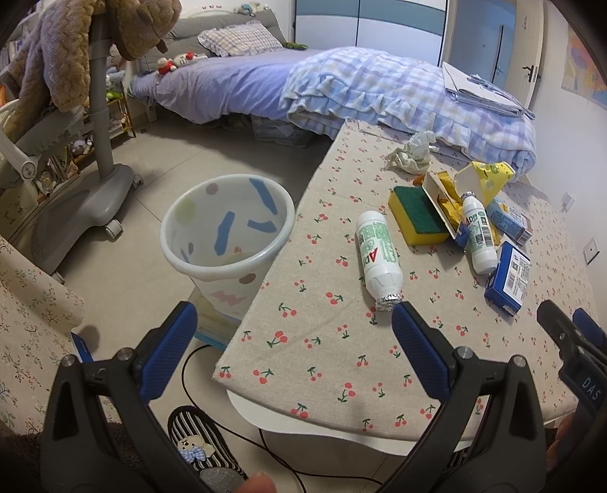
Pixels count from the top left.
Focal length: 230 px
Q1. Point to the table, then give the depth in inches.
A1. [341, 364], 6.9 in

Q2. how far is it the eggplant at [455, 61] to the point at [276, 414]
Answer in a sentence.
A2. I can't find the eggplant in this picture.

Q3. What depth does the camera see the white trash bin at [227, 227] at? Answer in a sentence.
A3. The depth at the white trash bin at [227, 227] is 16.6 in.

